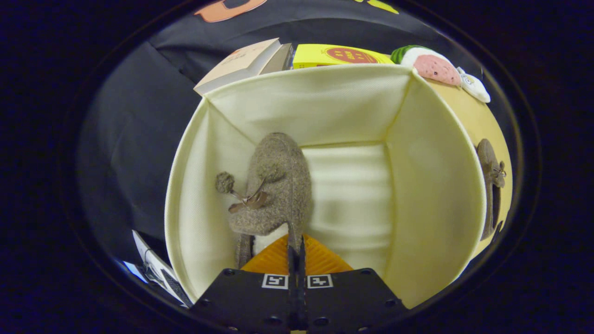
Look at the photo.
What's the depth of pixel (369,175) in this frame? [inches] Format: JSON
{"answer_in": 7.6}

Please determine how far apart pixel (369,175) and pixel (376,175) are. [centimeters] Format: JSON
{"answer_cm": 1.1}

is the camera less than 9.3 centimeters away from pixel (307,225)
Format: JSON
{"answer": false}

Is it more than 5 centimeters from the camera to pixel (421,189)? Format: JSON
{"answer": true}

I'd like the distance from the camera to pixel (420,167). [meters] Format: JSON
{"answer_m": 0.108}

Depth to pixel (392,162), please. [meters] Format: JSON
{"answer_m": 0.181}

